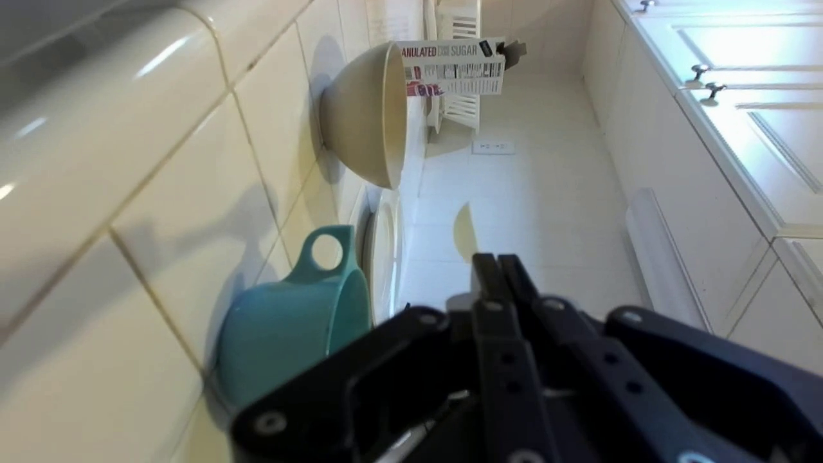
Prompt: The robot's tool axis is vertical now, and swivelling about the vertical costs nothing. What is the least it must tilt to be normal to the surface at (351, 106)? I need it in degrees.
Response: Roughly 62 deg.

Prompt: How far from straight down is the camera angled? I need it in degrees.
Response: Roughly 83 deg.

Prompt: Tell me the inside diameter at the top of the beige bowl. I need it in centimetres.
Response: Roughly 11.7 cm.

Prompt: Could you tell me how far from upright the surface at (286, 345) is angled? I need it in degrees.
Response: Roughly 13 deg.

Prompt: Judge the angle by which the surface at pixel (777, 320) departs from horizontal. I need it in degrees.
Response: Roughly 2 deg.

